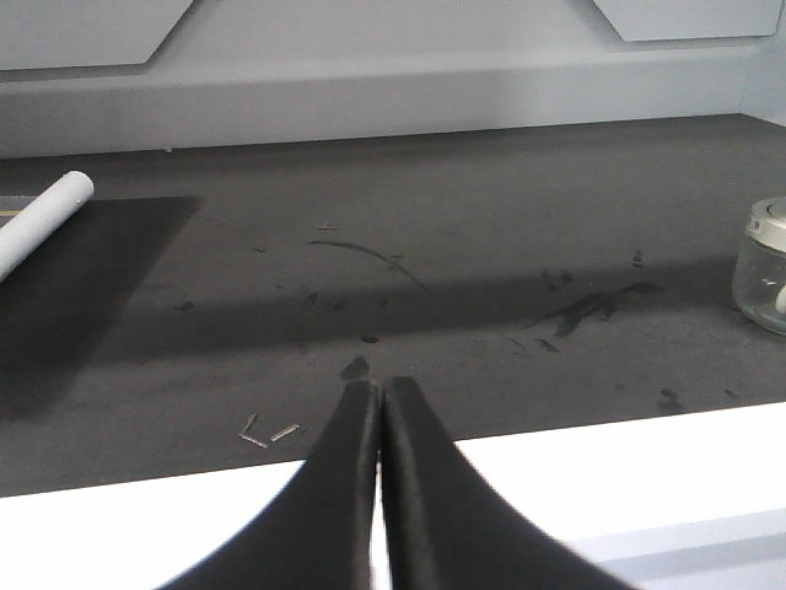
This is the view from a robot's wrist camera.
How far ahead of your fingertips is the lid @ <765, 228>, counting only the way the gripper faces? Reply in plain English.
Looking down the gripper's axis, the fingertips are behind the lid @ <765, 228> by 292 millimetres.
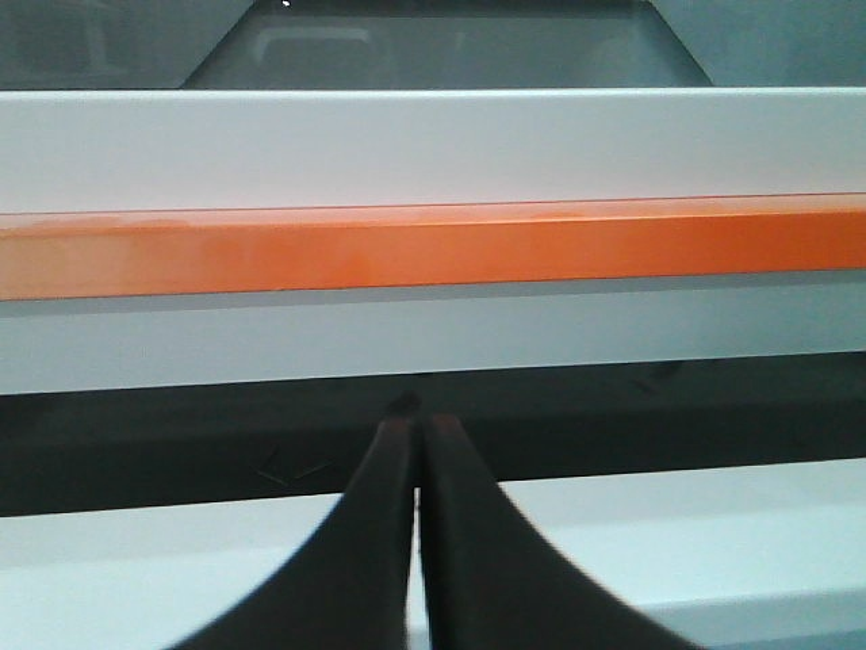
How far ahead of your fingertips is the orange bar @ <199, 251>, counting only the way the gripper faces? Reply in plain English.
Looking down the gripper's axis, the fingertips are behind the orange bar @ <199, 251> by 92 millimetres.
